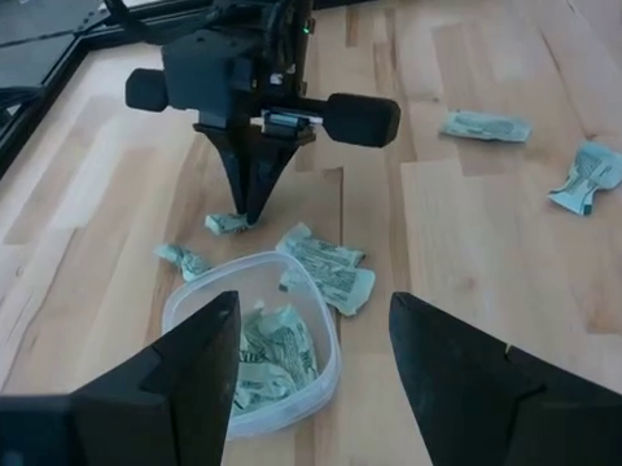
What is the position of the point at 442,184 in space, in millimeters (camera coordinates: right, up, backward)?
(95, 35, -314)

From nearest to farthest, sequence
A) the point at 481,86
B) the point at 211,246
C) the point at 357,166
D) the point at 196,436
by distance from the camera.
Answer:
the point at 196,436, the point at 211,246, the point at 357,166, the point at 481,86

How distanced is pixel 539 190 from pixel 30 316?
1.237ft

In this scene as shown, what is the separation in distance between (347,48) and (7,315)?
0.400 meters

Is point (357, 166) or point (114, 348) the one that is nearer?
point (114, 348)

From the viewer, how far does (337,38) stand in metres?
0.461

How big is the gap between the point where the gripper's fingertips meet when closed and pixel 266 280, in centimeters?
17.9

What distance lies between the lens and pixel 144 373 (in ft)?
0.203

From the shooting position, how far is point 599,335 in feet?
0.762

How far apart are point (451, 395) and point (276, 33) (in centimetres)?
22.0

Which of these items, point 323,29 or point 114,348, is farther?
point 323,29

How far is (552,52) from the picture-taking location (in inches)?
15.18

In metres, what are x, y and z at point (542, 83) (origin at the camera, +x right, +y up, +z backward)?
(0.191, 0.125, -0.363)

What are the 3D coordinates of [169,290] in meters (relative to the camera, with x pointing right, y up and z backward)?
(-0.102, -0.041, -0.293)

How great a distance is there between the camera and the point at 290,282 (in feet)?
0.893

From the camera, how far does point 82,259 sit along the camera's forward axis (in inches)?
12.78

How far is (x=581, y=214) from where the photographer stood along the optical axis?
27.9 centimetres

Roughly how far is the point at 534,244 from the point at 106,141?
39.4 centimetres

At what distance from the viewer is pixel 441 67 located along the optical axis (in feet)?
1.311

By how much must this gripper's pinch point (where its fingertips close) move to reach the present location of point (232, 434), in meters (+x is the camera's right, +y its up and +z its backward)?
(-0.043, -0.087, -0.108)

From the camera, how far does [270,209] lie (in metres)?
0.326

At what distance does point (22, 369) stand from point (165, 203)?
0.161 metres

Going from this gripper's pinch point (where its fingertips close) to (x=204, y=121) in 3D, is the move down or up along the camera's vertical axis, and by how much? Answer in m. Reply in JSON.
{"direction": "up", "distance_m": 0.094}

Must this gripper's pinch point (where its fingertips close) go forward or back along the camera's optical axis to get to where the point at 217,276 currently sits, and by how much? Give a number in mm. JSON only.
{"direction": "forward", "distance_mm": 124}

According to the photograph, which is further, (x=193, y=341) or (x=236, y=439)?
(x=236, y=439)

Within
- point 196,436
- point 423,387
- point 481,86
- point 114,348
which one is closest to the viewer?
point 196,436

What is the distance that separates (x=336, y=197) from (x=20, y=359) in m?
0.255
